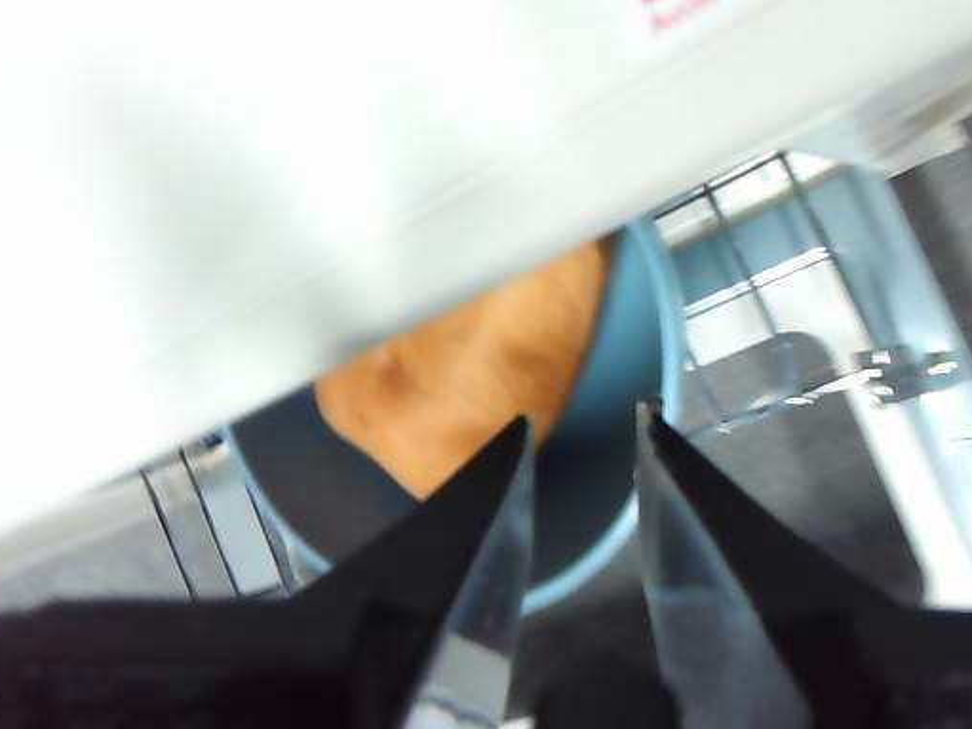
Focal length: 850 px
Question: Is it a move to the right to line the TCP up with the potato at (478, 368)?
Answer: no

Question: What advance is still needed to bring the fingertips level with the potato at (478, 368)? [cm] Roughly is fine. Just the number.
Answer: 4

